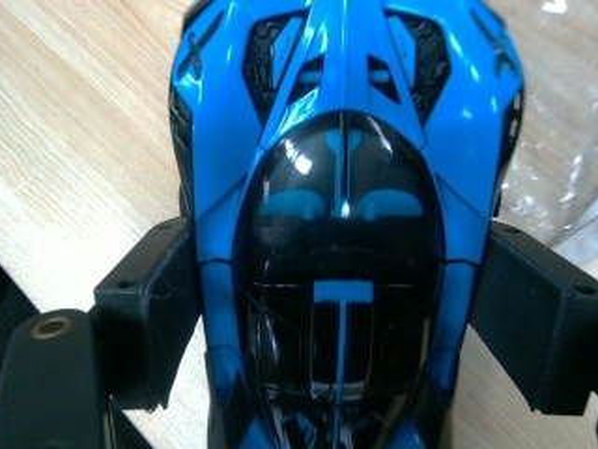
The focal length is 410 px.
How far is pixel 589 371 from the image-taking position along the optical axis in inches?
2.74

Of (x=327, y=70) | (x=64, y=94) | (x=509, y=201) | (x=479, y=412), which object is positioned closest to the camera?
(x=327, y=70)

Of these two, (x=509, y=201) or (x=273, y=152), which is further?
(x=509, y=201)

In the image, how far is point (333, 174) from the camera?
70 mm

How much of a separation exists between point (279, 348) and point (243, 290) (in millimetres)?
13

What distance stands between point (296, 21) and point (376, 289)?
0.159 ft

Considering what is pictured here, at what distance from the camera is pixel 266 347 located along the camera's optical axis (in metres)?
0.078

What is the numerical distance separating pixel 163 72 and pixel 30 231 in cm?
9.0

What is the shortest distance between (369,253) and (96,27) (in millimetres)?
192

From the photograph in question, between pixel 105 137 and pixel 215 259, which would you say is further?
pixel 105 137

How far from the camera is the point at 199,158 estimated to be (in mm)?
73

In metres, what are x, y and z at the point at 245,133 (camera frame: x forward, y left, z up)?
(0.072, 0.010, 0.016)

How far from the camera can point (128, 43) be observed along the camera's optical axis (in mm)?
189

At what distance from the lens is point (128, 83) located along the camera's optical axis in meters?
0.183

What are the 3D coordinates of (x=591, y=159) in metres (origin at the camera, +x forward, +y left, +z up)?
(0.161, -0.115, 0.025)

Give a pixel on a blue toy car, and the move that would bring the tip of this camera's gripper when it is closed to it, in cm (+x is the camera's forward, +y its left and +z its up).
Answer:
(344, 188), offset (-4.2, -0.1, 1.5)

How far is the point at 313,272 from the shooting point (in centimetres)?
7.3

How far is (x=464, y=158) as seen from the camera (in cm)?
7.2
